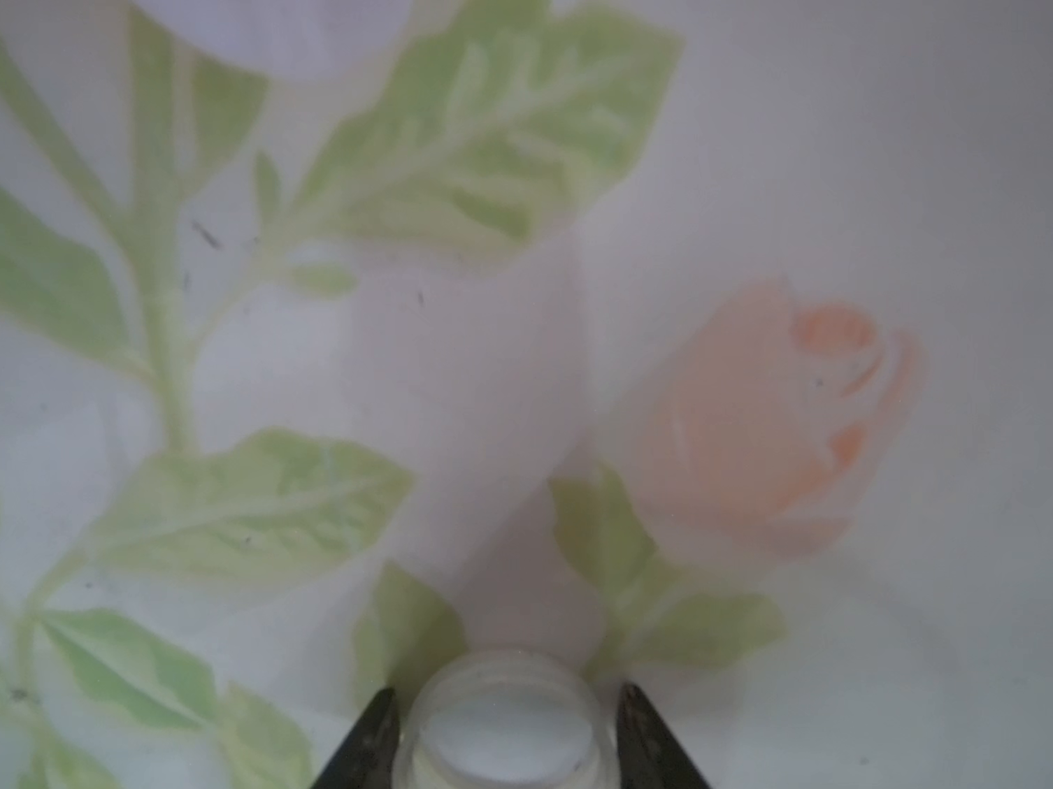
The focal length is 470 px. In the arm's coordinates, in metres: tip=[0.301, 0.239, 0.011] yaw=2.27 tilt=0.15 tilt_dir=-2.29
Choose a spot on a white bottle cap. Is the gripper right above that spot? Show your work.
White bottle cap: at (505, 747)
Where the gripper would land: (510, 706)
Error right in the picture ≈ -0.001 m
Error up in the picture ≈ -0.007 m
Picture right, in the arm's axes = (cos(yaw), sin(yaw)) = (cos(2.27), sin(2.27)) = (-0.644, 0.765)
Picture up, in the arm's axes = (-sin(yaw), cos(yaw)) = (-0.765, -0.644)
Move = error right × picture right + error up × picture up = -0.001 × (-0.644, 0.765) + (-0.007) × (-0.765, -0.644) = (0.006, 0.004) m
New position = tip + move = (0.301, 0.239) + (0.006, 0.004) = (0.307, 0.243) m
Distance to move = √(0.006² + 0.004²) = 0.007 m
Lined up (within 0.02 m)? 0.007 < 0.02, so yes
